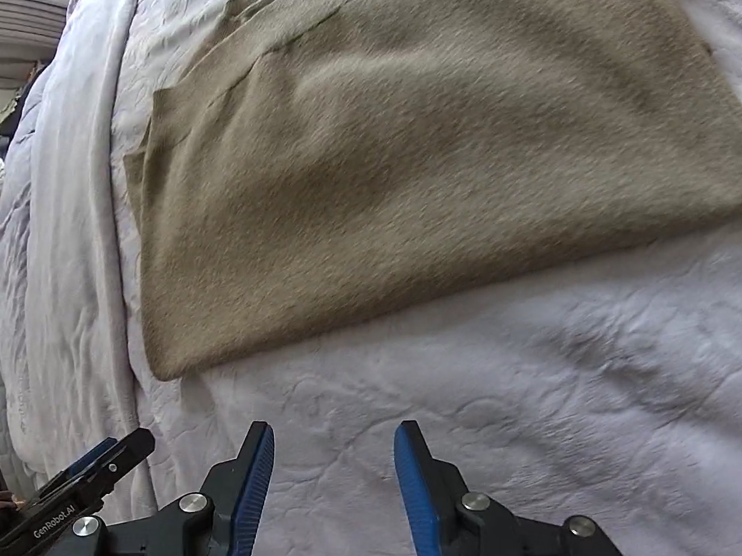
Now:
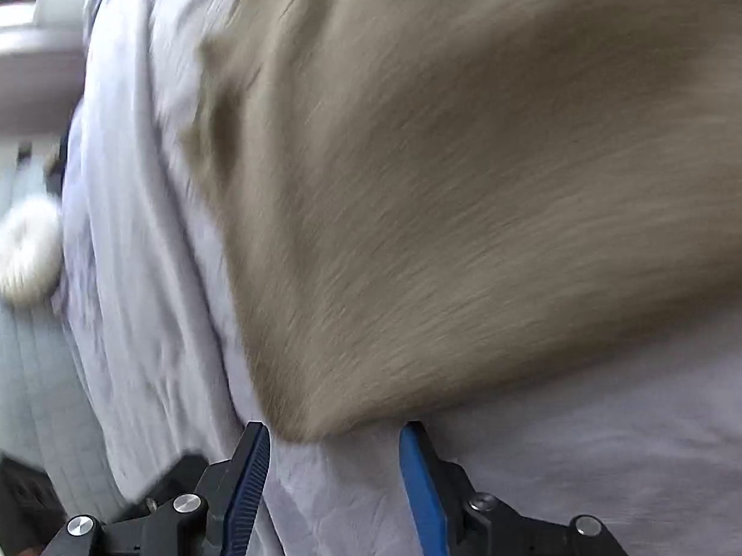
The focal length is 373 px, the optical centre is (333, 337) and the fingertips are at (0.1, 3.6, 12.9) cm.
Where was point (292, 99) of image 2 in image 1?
[199, 168]
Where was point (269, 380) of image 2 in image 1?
[153, 335]
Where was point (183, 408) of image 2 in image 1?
[90, 361]
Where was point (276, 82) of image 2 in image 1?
[194, 151]
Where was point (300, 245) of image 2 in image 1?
[185, 259]
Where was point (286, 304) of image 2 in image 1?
[172, 291]
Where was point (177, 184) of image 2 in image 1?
[117, 185]
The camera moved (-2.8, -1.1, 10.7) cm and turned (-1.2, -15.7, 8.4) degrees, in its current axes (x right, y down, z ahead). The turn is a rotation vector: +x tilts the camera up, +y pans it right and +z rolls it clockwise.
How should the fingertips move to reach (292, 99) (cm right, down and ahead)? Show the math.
Same point in image 1: (199, 168)
Lens distortion: too large to triangulate
Depth by eye ~ 13.6 cm
Right of the camera ~ -1.7 cm
Down from the camera ~ -10.3 cm
Offset = (right, down, depth) - fingertips = (-1.7, -10.3, 13.6) - (0.1, 3.6, 12.9) = (-1.8, -13.9, 0.7) cm
Between the fingers? no
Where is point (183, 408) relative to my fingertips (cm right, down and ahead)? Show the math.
Same point in image 1: (90, 361)
Lens distortion: too large to triangulate
Depth by eye ~ 30.4 cm
Right of the camera ~ -13.2 cm
Down from the camera ~ 6.2 cm
Offset = (right, down, depth) - fingertips = (-13.2, 6.2, 30.4) - (0.1, 3.6, 12.9) = (-13.3, 2.6, 17.5) cm
Between the fingers? no
